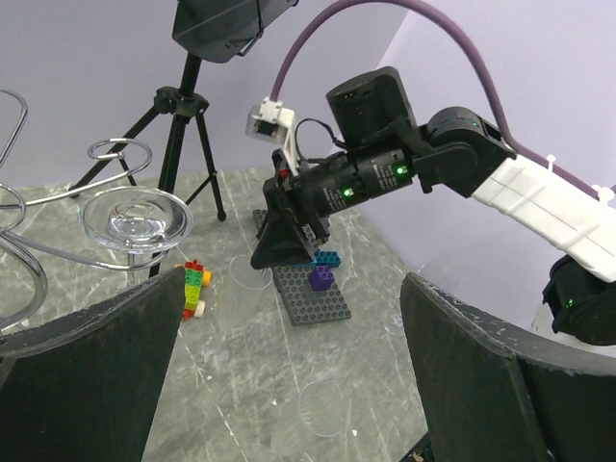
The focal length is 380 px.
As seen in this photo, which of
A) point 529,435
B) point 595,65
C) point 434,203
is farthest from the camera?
point 434,203

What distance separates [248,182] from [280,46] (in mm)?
317

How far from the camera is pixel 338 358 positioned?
0.676 meters

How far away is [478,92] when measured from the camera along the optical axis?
31.91 inches

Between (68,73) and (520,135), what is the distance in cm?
83.2

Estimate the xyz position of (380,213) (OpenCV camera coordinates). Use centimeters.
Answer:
(20.4, -5.6, 104.4)

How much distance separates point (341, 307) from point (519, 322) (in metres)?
0.420

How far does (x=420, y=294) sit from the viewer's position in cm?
12.3

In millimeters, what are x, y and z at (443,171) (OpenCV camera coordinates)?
(126, -57, 346)

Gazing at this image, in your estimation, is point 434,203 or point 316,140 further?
point 316,140

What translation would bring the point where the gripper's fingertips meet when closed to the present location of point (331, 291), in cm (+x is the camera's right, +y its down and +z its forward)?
(5.6, 9.9, 61.2)

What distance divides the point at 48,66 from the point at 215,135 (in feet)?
1.104

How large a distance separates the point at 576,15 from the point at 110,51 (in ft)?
2.643

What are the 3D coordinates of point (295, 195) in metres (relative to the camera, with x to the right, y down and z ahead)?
(-0.012, -0.038, 0.383)

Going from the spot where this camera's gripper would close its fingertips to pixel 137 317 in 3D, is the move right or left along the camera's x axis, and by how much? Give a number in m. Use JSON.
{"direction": "left", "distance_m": 0.043}

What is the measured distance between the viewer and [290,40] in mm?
774

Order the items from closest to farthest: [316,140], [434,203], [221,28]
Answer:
[221,28] < [434,203] < [316,140]

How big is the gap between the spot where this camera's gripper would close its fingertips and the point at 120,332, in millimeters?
67

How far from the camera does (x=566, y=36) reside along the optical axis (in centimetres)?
68.5

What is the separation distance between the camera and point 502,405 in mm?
70

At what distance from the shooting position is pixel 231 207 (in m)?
0.841

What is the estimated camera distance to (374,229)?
40.26 inches

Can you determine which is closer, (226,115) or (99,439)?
(99,439)

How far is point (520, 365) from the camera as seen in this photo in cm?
6.5

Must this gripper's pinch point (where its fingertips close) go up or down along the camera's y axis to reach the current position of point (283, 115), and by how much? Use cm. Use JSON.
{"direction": "up", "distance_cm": 13.4}

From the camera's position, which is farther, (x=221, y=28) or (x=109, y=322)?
(x=221, y=28)

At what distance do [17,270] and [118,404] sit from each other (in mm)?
584
